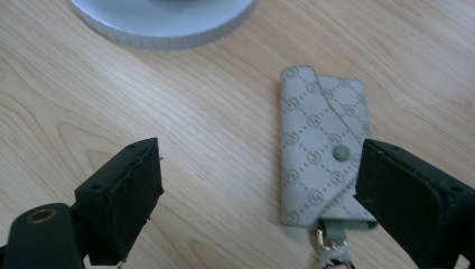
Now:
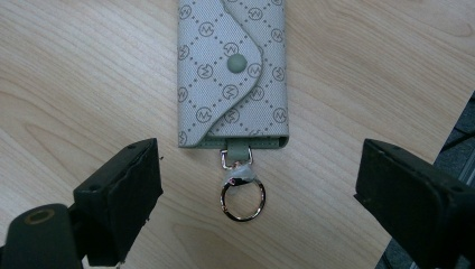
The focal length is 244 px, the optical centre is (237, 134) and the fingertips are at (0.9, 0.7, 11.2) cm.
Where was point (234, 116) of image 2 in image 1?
[338, 200]
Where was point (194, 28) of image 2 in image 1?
[302, 118]
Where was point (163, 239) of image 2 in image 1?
out of view
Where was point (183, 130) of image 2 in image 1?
[294, 210]
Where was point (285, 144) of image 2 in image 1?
[374, 227]
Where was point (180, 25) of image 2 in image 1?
[288, 114]
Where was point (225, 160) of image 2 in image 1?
[323, 240]
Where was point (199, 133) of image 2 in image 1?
[312, 215]
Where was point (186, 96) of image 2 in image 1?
[297, 179]
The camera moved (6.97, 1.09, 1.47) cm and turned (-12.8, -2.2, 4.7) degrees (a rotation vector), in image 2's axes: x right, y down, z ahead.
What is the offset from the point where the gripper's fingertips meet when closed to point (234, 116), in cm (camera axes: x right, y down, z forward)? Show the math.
Match in image 1: (338, 200)
Lens distortion: small
Without the rotation = (338, 200) rotated by (12.8, 2.2, -4.7) degrees = (349, 136)
Disparity in x = 349 - 234 = 115 px
Pixels from centre = 349 - 237 = 112 px
Depth = (focal length · move right - pixels from centre · move ahead) / disparity = (244 · 6.97 - 112 · 1.47) / 115 = (1700.68 - 164.64) / 115 = 1536.04 / 115 = 13.4 cm
Right of the camera = (x - centre x) · depth / focal length = (234 - 237) · 13.4 / 244 = -0.2 cm
Down from the camera = (y - centre y) · depth / focal length = (116 - 134) · 13.4 / 244 = -1.0 cm
Offset = (right, down, depth) - fingertips = (-0.2, -1.0, 13.4) - (0.9, 0.7, 11.2) = (-1.1, -1.7, 2.2) cm
Would closing now pinch that exact spot? no
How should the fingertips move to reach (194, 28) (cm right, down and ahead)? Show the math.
Match in image 1: (302, 118)
Lens distortion: small
Without the rotation = (302, 118) rotated by (12.8, 2.2, -4.7) degrees = (311, 55)
Disparity in x = 311 - 194 = 117 px
Pixels from centre = 311 - 237 = 74 px
Depth = (focal length · move right - pixels from centre · move ahead) / disparity = (244 · 6.97 - 74 · 1.47) / 117 = (1700.68 - 108.78) / 117 = 1591.9 / 117 = 13.6 cm
Right of the camera = (x - centre x) · depth / focal length = (194 - 237) · 13.6 / 244 = -2.4 cm
Down from the camera = (y - centre y) · depth / focal length = (28 - 134) · 13.6 / 244 = -5.9 cm
Offset = (right, down, depth) - fingertips = (-2.4, -5.9, 13.6) - (0.9, 0.7, 11.2) = (-3.3, -6.6, 2.4) cm
Would closing now pinch that exact spot? no
